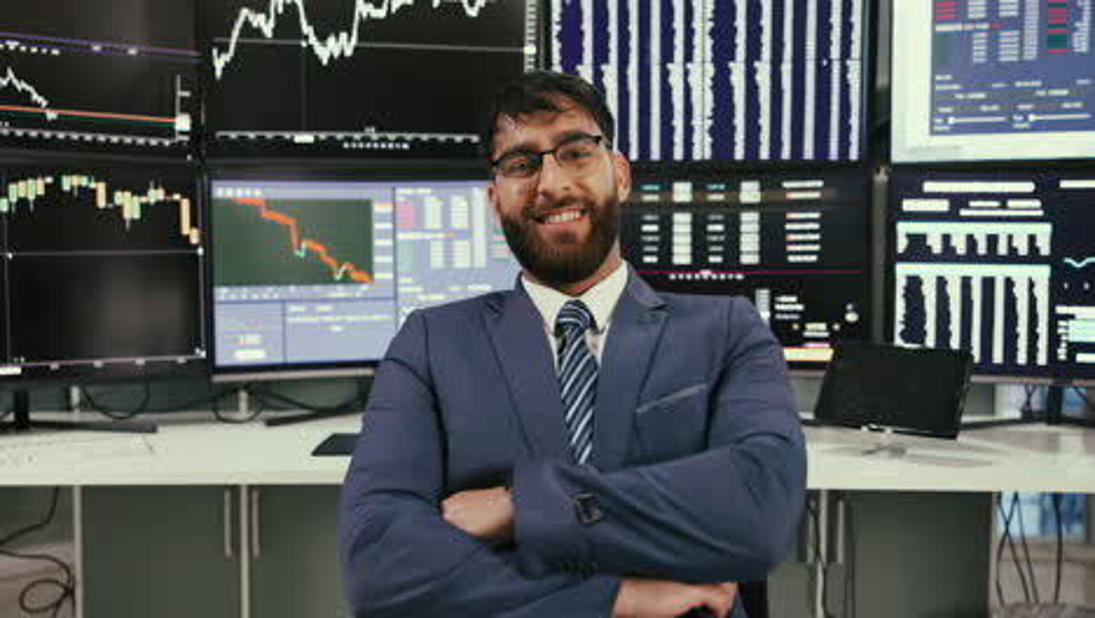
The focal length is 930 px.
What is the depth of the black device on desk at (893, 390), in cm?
190.4
